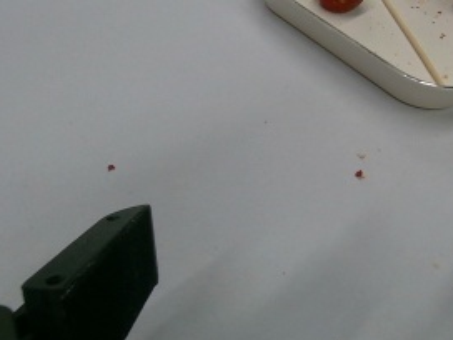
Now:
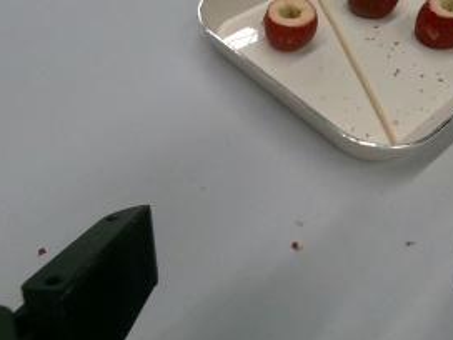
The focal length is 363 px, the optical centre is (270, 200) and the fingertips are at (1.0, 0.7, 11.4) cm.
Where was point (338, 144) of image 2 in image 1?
[392, 89]
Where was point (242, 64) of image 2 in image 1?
[297, 15]
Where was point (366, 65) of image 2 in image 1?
[413, 29]
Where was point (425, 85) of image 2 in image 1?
out of view
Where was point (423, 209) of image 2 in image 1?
out of view
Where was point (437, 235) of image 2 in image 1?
out of view
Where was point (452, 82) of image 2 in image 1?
out of view
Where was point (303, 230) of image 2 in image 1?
[365, 163]
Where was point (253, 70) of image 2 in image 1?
[310, 19]
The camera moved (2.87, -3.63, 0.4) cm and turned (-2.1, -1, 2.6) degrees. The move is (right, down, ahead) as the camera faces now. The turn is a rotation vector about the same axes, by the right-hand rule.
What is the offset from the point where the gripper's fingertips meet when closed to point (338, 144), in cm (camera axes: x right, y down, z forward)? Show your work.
Same point in image 1: (392, 89)
Lens distortion: small
With the camera's turn undone = (392, 89) rotated by (2.1, 1, -2.6) degrees = (395, 68)
Shift in y = 68 - 144 = -76 px
Pixels from centre = 68 - 200 = -132 px
Depth = (focal length × move down - pixels from centre × move ahead) / shift = (363 × (-3.63) - (-132) × 0.4) / (-76) = (-1317.69 - (-52.8)) / (-76) = -1264.89 / (-76) = 16.6 cm
Right of the camera = (x - centre x) × depth / focal length = (338 - 270) × 16.6 / 363 = 3.1 cm
Down from the camera = (y - centre y) × depth / focal length = (144 - 200) × 16.6 / 363 = -2.6 cm
From the fingertips = (right, down, depth) - fingertips = (3.1, -2.6, 16.6) - (1.0, 0.7, 11.4) = (2.1, -3.3, 5.2) cm
Would the fingertips close on that exact spot? no
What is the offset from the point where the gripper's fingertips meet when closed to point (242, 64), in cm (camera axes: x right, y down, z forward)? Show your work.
Same point in image 1: (297, 15)
Lens distortion: small
With the camera's turn undone = (297, 15) rotated by (2.1, 1, -2.6) degrees = (295, -4)
Shift in y = -4 - 64 = -68 px
Pixels from centre = -4 - 200 = -204 px
Depth = (focal length × move down - pixels from centre × move ahead) / shift = (363 × (-3.63) - (-204) × 0.4) / (-68) = (-1317.69 - (-81.6)) / (-68) = -1236.09 / (-68) = 18.2 cm
Right of the camera = (x - centre x) × depth / focal length = (242 - 270) × 18.2 / 363 = -1.4 cm
Down from the camera = (y - centre y) × depth / focal length = (64 - 200) × 18.2 / 363 = -6.8 cm
From the fingertips = (right, down, depth) - fingertips = (-1.4, -6.8, 18.2) - (1.0, 0.7, 11.4) = (-2.4, -7.5, 6.8) cm
Would the fingertips close on that exact spot? no
